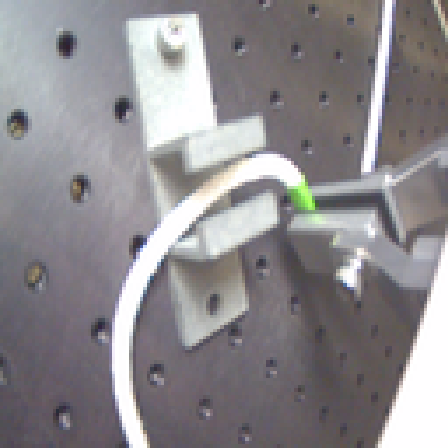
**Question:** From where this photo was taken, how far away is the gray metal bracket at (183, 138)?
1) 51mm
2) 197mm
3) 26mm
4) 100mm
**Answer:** 4

